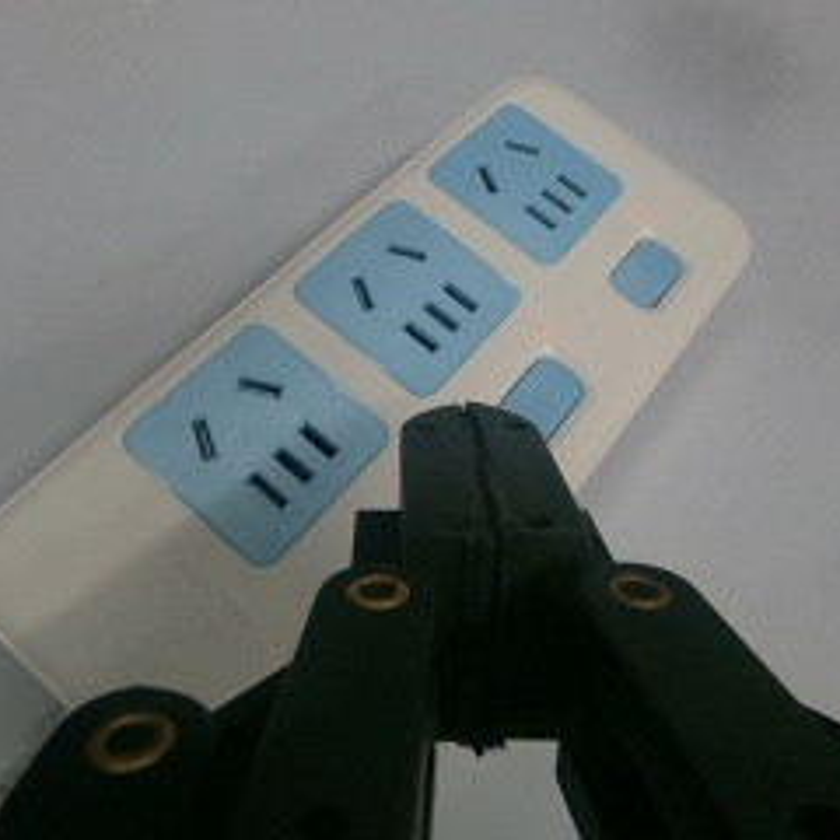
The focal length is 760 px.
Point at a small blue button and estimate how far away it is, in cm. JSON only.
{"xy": [544, 397], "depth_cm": 14.6}
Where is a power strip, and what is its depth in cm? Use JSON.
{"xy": [512, 285], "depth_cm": 15.4}
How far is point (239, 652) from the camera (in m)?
0.118
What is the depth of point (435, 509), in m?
0.083
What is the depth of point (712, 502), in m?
0.176
